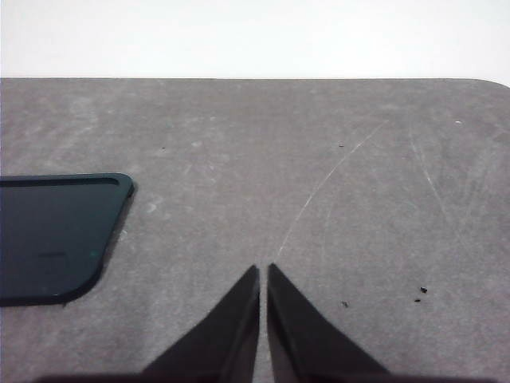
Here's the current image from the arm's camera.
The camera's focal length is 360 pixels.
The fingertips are 12 cm off the tabletop.
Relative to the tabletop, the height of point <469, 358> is 0 cm.
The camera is 21 cm above the tabletop.
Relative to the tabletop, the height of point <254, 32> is 8 cm.
